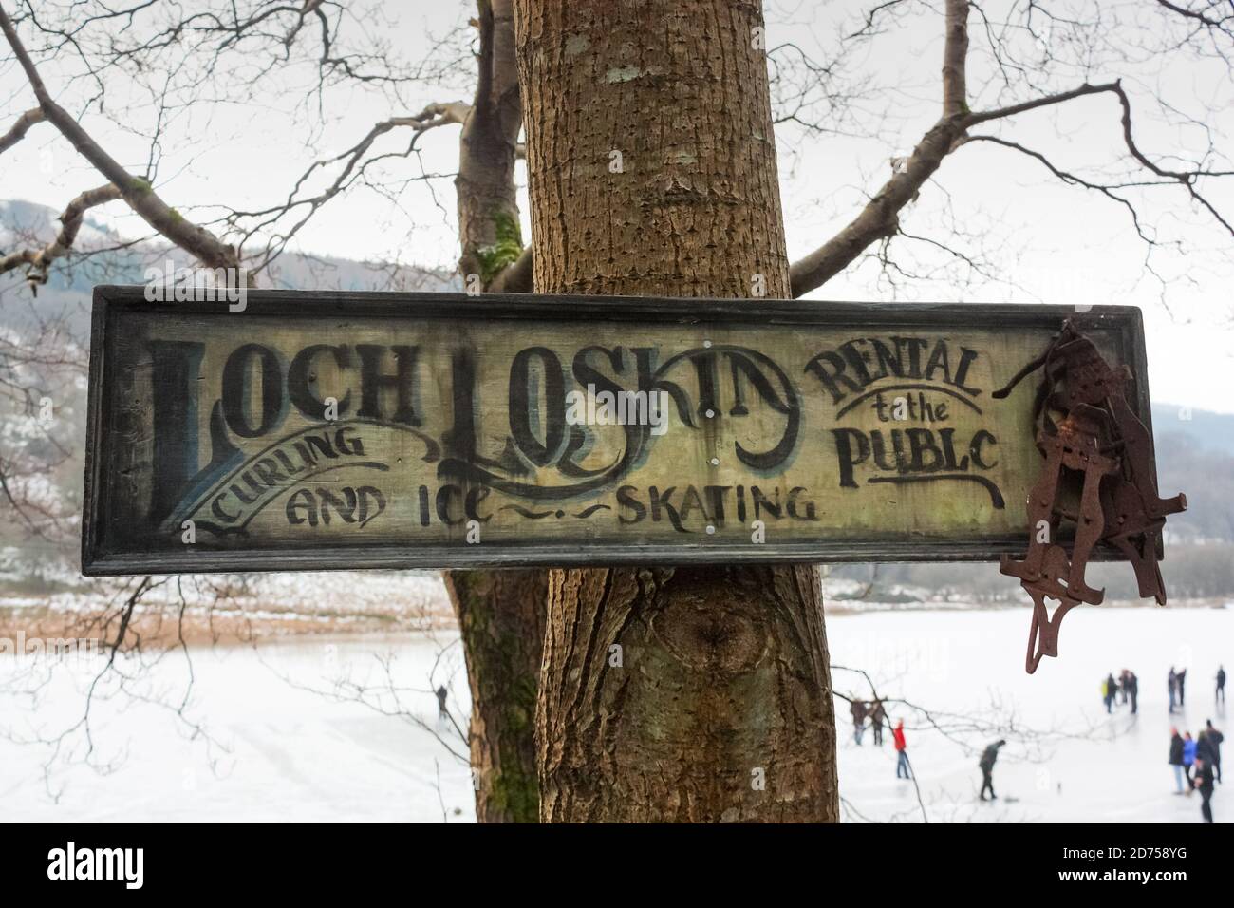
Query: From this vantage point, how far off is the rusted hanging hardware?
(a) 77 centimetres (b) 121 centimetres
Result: b
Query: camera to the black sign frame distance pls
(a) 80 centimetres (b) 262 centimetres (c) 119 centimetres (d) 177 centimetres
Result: c
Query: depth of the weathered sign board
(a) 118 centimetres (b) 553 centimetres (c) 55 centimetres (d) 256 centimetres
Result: a
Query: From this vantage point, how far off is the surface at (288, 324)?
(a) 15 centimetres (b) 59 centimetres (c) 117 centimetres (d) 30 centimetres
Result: c
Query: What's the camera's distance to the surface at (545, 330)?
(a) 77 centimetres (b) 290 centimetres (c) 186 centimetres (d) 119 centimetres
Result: d
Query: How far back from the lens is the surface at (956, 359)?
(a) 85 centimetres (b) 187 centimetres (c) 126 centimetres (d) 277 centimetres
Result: c
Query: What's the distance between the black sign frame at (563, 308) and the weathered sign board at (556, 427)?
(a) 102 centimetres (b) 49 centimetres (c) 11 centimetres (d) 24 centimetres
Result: c
